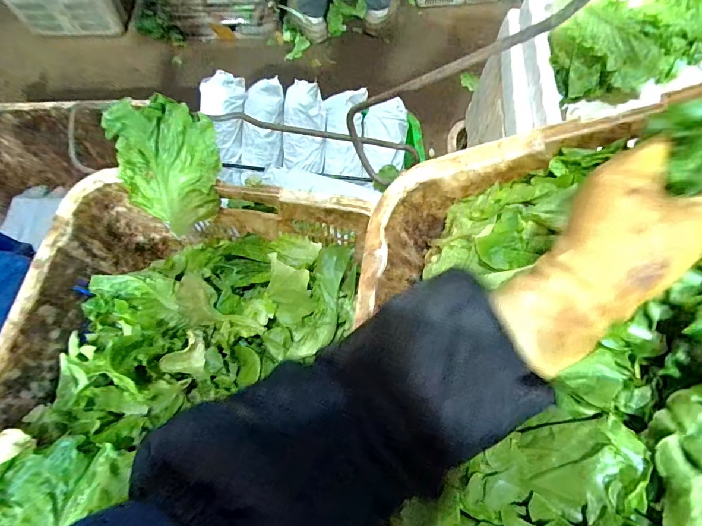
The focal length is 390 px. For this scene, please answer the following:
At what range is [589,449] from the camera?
0.24m

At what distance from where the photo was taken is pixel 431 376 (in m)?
0.21

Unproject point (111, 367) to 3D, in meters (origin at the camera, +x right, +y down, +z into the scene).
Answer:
(-0.312, 0.136, 0.510)

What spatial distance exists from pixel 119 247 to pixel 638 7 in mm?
940

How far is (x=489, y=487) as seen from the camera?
0.26 m

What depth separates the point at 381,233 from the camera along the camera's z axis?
42.5 centimetres

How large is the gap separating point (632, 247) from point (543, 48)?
630 millimetres

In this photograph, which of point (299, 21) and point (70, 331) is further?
point (299, 21)

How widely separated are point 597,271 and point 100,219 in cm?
62.0

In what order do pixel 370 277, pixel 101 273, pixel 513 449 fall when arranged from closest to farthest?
pixel 513 449 < pixel 370 277 < pixel 101 273

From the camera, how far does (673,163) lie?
0.23 meters

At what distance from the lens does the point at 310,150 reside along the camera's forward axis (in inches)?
41.74

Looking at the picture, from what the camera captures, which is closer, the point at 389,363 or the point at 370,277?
the point at 389,363

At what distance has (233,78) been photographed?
994mm

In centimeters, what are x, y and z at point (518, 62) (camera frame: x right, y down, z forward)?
(31.3, -37.5, 73.0)

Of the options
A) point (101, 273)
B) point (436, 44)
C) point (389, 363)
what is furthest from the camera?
point (436, 44)

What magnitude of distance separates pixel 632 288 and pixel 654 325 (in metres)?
0.05

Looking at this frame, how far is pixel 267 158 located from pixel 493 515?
3.119 feet

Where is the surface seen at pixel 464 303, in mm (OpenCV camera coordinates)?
(63, 23, 216)

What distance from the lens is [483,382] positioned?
0.659 ft

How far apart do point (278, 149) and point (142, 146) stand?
553 mm

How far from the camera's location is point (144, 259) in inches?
27.14

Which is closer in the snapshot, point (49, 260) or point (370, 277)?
point (370, 277)
